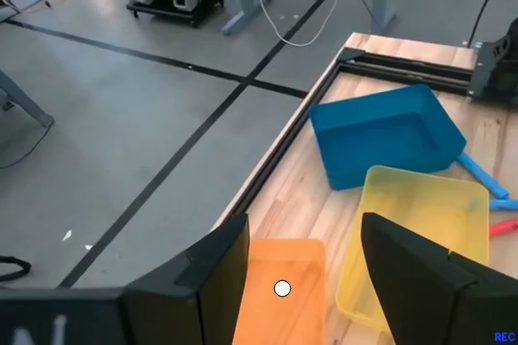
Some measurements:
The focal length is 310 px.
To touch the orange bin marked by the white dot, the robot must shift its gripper 0.007m left, 0.291m down and 0.315m forward.
